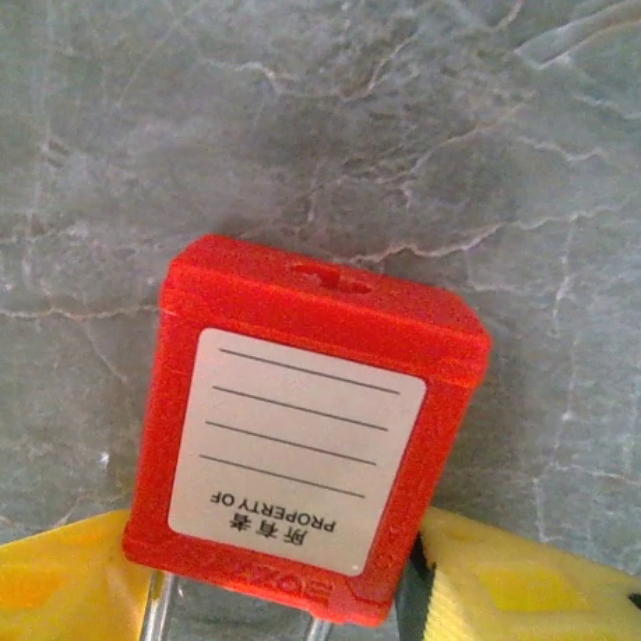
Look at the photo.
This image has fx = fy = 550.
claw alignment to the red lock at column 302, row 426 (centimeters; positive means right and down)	[0.4, -3.2]
